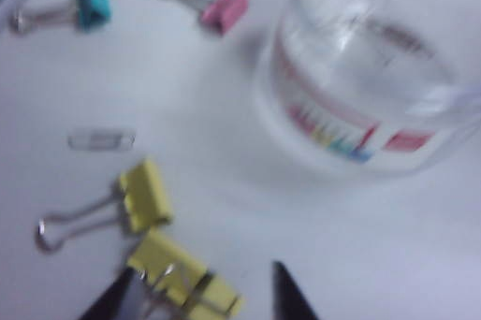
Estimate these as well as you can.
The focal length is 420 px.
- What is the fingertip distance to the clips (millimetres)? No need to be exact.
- ~79 mm
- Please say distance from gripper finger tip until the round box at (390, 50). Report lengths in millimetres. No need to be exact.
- ~175 mm
